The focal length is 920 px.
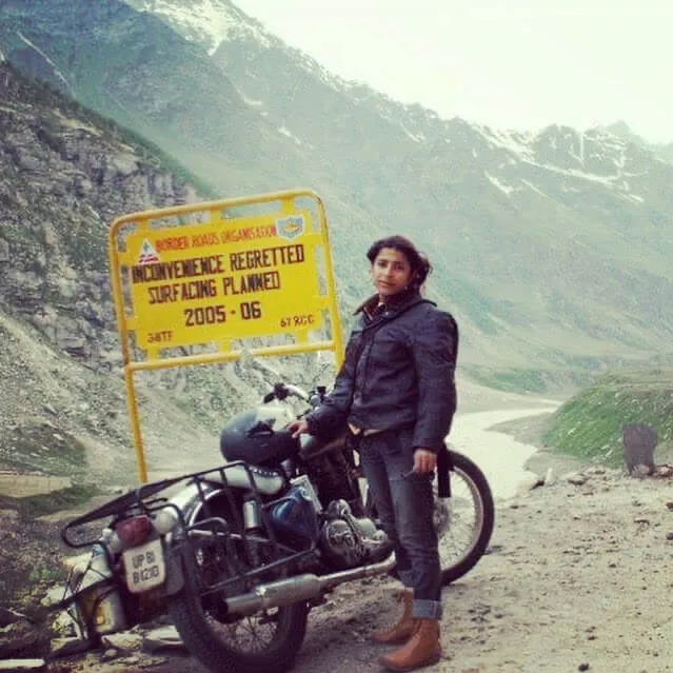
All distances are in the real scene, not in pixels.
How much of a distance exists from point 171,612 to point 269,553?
26.1 inches

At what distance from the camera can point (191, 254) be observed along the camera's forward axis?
7.36 metres

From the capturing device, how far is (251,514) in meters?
4.80

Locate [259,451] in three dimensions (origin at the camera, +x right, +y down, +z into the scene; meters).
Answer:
(-0.41, 0.62, 4.95)

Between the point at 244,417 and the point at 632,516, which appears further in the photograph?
the point at 632,516

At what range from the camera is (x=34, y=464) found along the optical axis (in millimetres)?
22284

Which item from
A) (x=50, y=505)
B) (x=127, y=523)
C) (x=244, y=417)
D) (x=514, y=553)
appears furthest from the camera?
(x=50, y=505)

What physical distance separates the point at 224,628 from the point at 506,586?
2.09 metres

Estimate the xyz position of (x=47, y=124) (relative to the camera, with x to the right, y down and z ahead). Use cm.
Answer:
(-1385, -1016, 4417)

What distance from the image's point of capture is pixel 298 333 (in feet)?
23.6

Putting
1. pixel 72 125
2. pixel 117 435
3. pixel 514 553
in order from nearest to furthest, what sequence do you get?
pixel 514 553 < pixel 117 435 < pixel 72 125

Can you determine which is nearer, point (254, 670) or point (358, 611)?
point (254, 670)

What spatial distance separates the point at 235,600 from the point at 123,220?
12.5 ft

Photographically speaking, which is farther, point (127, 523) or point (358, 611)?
point (358, 611)

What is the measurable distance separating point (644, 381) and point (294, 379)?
20.1 m

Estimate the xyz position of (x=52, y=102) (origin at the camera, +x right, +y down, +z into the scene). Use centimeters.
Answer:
(-1453, -1195, 4702)

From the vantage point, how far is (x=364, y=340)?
15.6 feet

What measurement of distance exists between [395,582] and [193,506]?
2.22 m

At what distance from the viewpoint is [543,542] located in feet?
23.3

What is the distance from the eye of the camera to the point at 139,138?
65891mm

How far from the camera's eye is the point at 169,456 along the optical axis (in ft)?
93.5

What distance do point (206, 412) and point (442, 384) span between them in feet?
104

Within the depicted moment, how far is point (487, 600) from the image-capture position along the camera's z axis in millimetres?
5663
